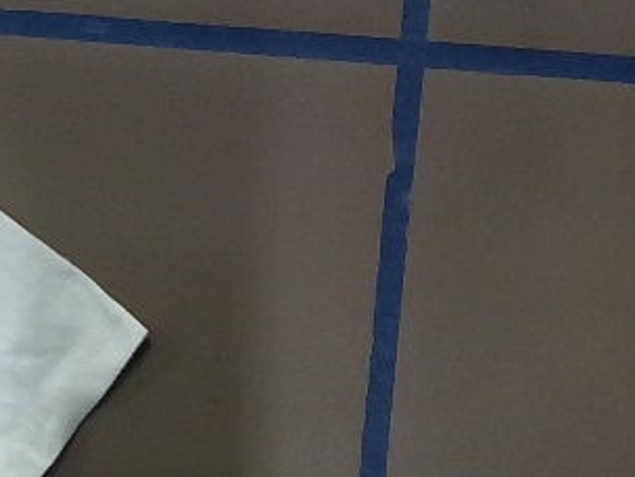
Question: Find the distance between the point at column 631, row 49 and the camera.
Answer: 35.4 centimeters

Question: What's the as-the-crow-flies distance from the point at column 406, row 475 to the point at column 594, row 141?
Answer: 14.3 centimeters

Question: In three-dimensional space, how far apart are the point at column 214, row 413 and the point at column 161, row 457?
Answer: 2.7 centimeters

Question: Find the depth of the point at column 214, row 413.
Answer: 37.1 centimeters

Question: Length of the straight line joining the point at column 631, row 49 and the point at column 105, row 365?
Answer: 22.8 centimeters

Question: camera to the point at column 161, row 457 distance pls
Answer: 37.3 centimeters

